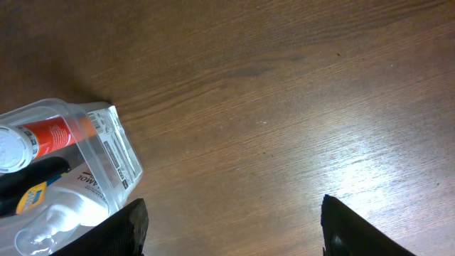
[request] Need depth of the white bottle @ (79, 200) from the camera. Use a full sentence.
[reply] By my estimate, the white bottle @ (79, 200) is 0.211 m from the camera.
